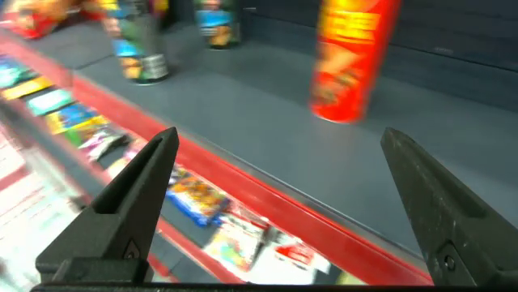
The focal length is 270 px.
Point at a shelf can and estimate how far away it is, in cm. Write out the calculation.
Location: (222, 19)
Edges: (199, 25), (239, 21)
Span in pixels = √((239 − 199)² + (25 − 21)²) = 40 px
Actual span ≈ 7.5 cm
Depth = focal length × actual span / span in pixels = 270 × 7.5 / 40 = 50.6 cm
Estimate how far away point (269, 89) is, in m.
0.420
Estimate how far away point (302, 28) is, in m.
0.494
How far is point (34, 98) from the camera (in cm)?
110.5
